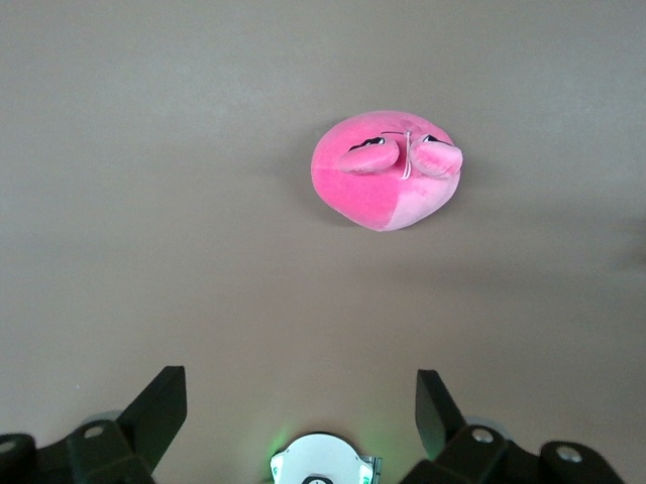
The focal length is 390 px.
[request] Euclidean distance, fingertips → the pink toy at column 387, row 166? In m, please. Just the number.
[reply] 0.273
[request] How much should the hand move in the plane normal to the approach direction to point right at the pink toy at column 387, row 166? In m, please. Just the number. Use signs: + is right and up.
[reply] (0.070, 0.121)
